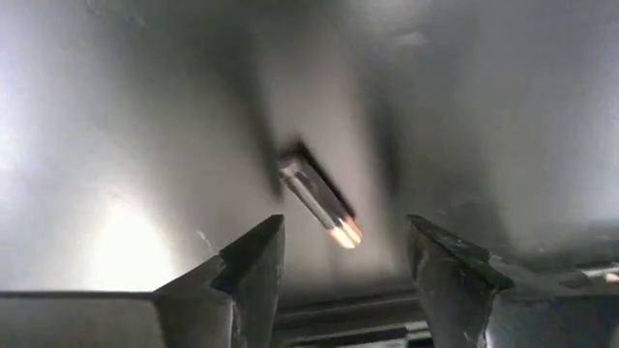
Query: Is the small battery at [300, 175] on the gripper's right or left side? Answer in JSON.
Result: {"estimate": "left"}
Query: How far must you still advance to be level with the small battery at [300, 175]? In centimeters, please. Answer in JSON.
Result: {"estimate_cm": 0.6}
